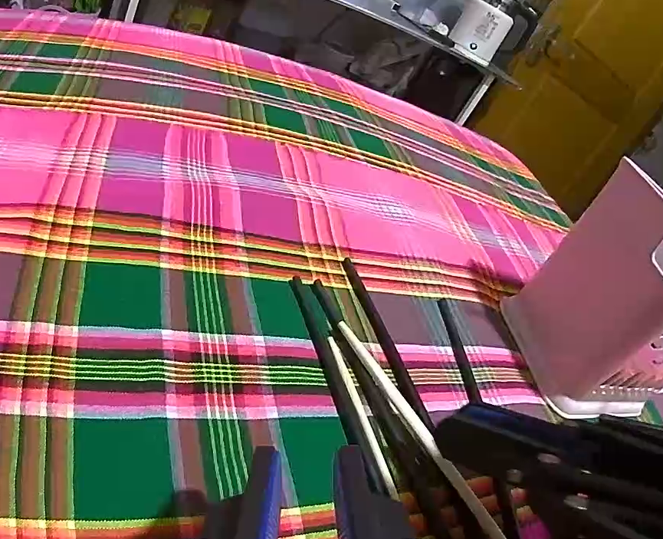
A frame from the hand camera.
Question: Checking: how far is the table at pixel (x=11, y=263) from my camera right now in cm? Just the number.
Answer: 17

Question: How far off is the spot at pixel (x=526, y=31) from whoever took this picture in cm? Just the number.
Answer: 121

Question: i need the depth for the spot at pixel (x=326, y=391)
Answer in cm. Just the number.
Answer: 20

